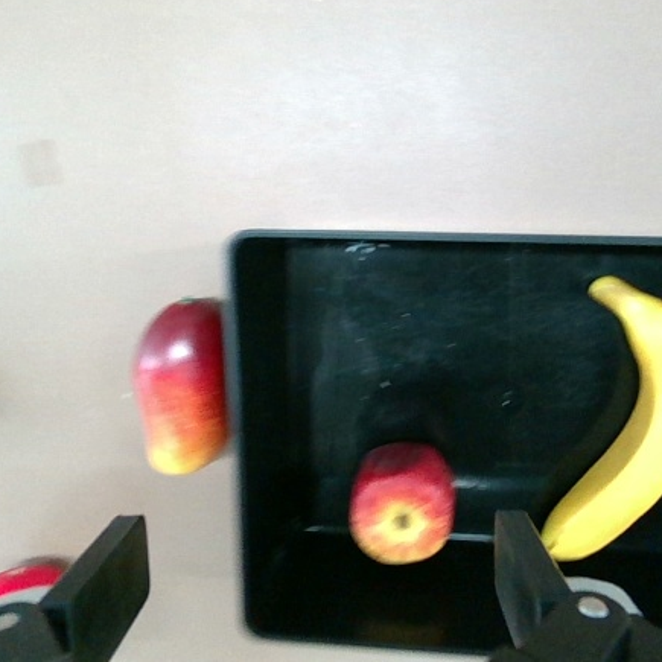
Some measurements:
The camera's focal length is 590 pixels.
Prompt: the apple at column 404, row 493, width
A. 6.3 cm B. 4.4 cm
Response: A. 6.3 cm

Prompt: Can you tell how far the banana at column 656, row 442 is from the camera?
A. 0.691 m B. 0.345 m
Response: B. 0.345 m

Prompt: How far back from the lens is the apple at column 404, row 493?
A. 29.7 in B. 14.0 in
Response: B. 14.0 in

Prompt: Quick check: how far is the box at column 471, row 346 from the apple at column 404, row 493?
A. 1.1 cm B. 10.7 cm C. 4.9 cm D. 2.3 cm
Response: B. 10.7 cm

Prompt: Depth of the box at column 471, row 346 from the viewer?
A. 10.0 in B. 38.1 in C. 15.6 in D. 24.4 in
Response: C. 15.6 in

